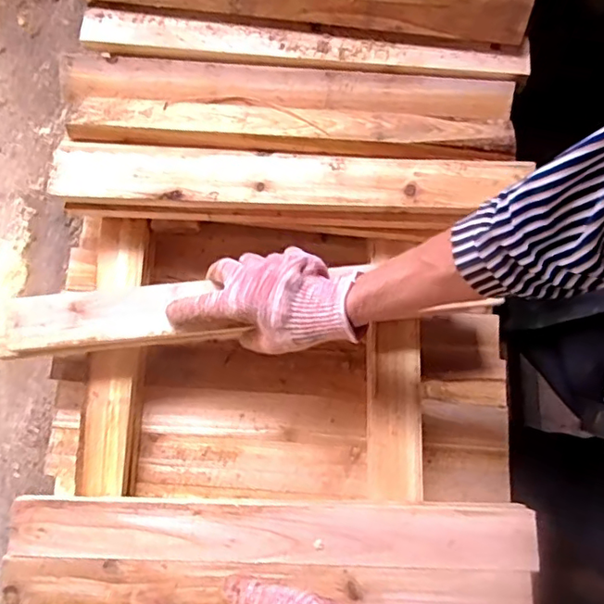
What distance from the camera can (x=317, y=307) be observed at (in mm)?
493

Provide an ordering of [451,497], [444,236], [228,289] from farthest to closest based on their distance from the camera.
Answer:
[451,497] → [228,289] → [444,236]

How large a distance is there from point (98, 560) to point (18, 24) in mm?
1458

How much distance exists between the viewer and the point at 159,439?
614 millimetres

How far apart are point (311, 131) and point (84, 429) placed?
0.397 metres

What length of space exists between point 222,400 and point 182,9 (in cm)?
44.5

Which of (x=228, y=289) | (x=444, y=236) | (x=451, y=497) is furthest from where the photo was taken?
(x=451, y=497)

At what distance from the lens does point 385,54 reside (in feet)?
2.041

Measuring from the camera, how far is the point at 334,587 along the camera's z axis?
0.509 m

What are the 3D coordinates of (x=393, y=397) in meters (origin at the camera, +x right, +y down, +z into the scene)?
(0.097, 0.101, 0.587)

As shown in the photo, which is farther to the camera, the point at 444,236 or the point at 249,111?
the point at 249,111

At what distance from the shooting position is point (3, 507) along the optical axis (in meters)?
1.187

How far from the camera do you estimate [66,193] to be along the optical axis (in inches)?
22.65

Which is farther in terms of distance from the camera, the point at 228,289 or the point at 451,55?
the point at 451,55

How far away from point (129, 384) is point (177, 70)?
35.4cm

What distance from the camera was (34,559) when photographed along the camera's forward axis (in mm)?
521

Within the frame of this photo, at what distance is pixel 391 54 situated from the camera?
0.621 metres

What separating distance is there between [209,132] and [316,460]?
1.221 feet

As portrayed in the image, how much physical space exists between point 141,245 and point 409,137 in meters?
0.320

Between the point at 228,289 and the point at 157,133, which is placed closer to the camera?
the point at 228,289

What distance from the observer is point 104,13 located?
641 mm

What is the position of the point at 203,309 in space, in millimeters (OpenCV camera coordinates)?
(-93, 7, 525)

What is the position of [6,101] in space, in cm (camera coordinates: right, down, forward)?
(-75.1, -50.9, 140.8)
